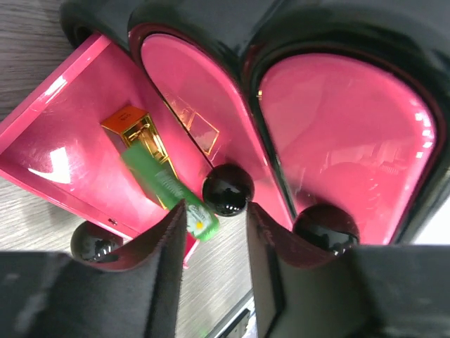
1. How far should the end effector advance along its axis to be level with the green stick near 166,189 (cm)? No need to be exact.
Roughly 2 cm
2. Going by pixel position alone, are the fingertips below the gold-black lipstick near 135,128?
Yep
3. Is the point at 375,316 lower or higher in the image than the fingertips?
Lower
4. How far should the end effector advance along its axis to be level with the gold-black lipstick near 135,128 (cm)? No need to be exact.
Roughly 4 cm
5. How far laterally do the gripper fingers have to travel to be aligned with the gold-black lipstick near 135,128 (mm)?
Left 51 mm
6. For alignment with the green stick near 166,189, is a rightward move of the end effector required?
Nope
